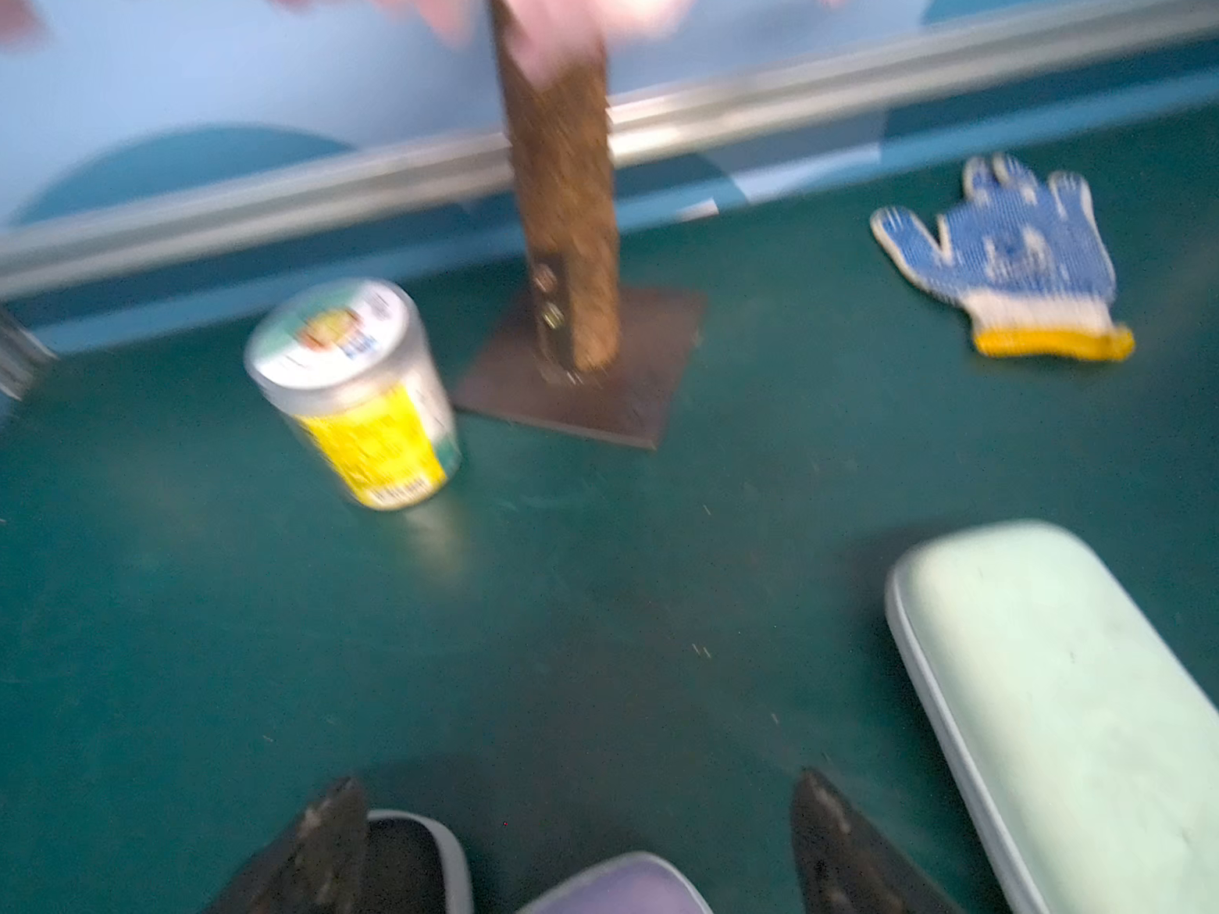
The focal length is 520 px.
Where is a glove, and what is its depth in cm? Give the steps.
Pixel: (1010, 259)
Edges: (929, 294), (1103, 241)
Span in pixels = sqrt((1103 - 929)**2 + (294 - 241)**2) = 182 px
Real span ~ 10.7 cm
Depth = focal length * real span / span in pixels = 520 * 10.7 / 182 = 30.6 cm
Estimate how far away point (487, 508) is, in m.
0.279
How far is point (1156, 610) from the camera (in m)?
0.211
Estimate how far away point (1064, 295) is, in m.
0.296
